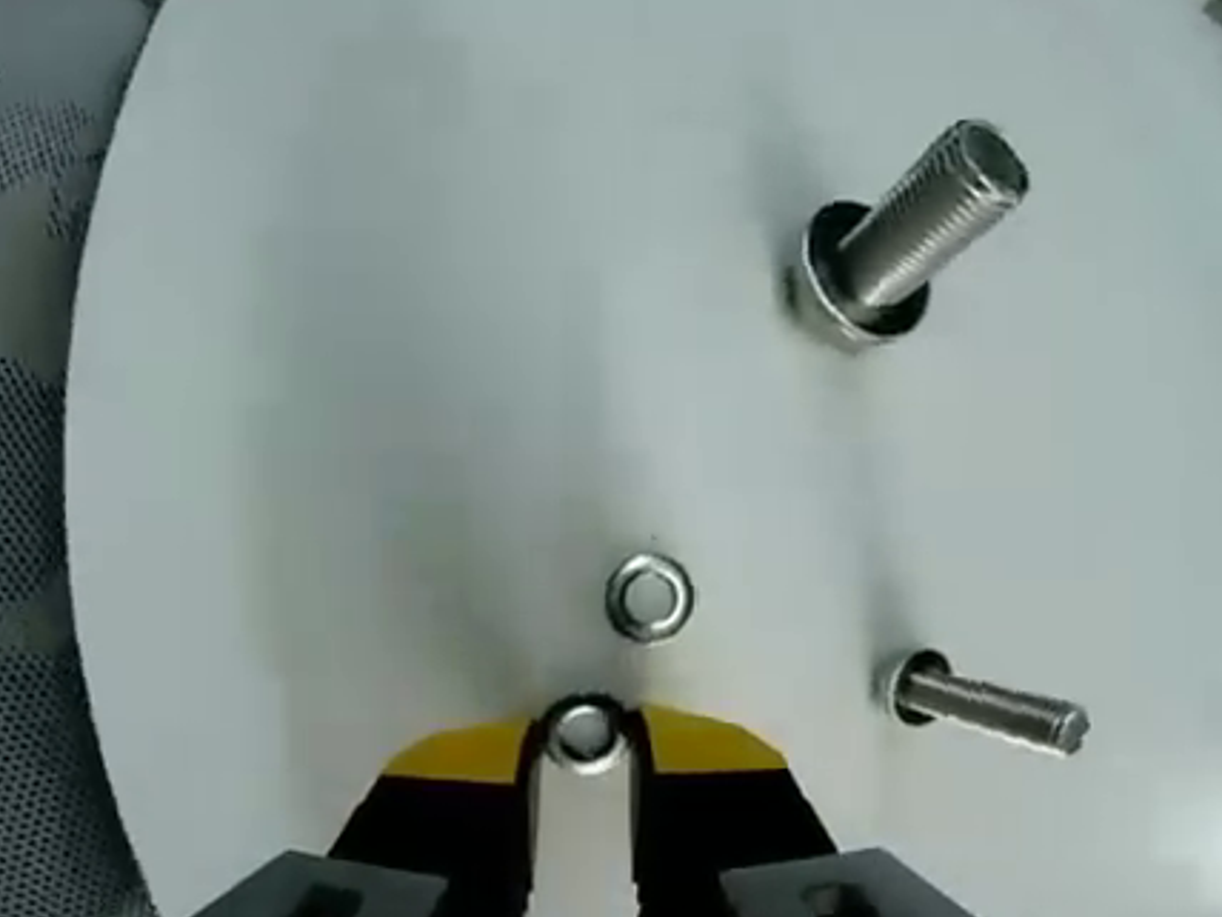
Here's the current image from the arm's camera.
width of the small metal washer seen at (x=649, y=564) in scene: 19 mm
